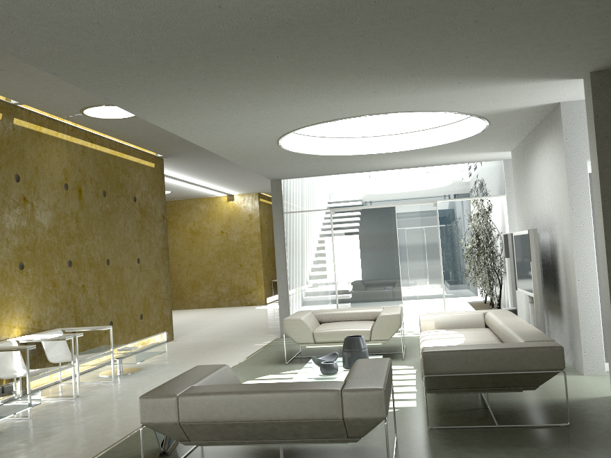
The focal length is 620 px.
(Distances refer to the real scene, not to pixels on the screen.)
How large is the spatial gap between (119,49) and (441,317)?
15.4 ft

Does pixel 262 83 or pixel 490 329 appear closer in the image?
pixel 262 83

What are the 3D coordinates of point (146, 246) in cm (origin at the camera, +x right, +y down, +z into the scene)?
(-265, 28, 1031)

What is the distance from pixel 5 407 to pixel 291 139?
4.42 m

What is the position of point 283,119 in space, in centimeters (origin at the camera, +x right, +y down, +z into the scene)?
(-22, -108, 607)

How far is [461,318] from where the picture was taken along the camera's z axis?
6961 millimetres

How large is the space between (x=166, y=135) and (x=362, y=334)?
14.0ft

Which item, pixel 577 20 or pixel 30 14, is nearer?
pixel 30 14

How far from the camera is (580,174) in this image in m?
6.03

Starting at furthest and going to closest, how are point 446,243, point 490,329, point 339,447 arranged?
point 446,243, point 490,329, point 339,447

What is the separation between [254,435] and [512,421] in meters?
2.09

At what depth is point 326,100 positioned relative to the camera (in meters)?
5.45

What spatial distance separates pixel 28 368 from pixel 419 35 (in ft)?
15.1

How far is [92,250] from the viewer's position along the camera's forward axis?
28.1 feet

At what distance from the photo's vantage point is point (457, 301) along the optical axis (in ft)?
48.8

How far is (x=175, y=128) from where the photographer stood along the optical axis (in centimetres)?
613

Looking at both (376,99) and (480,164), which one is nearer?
(376,99)

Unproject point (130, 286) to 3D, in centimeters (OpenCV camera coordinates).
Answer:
(-272, 90, 960)

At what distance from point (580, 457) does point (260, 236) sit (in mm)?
14621

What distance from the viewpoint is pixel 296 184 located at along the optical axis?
10589mm

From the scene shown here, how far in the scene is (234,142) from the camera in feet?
23.2

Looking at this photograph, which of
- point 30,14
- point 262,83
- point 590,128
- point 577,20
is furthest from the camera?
point 590,128

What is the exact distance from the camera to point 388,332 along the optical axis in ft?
24.7
